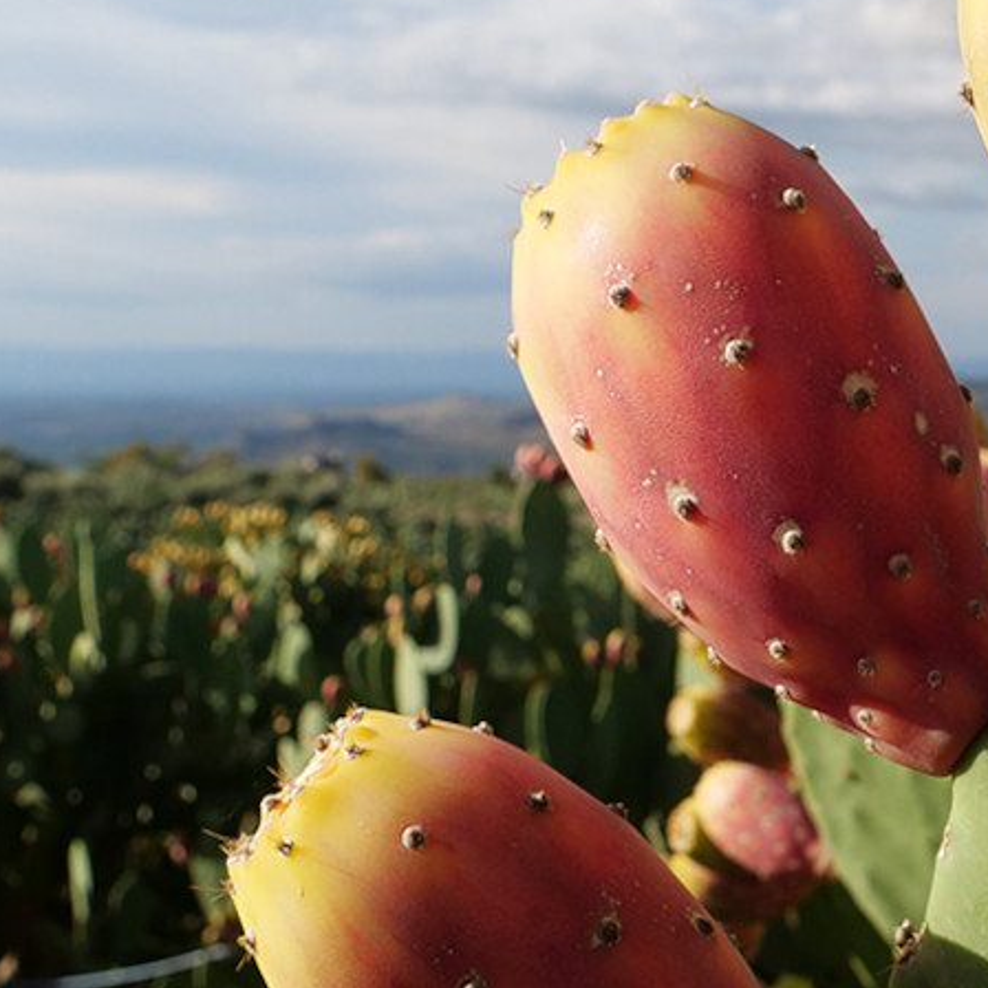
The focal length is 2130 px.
**Question:** how long the ripe red fruit skin at [764, 422] in real life
[mm] Format: JSON
**Answer:** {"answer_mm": 83}

**Question:** Planning a pinch grasp on the ripe red fruit skin at [764, 422]: how wide is it in mm? Format: JSON
**Answer:** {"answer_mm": 44}

**Question:** I want to know how far the ripe red fruit skin at [764, 422] is from the camera. [mm] Format: JSON
**Answer:** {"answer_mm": 240}

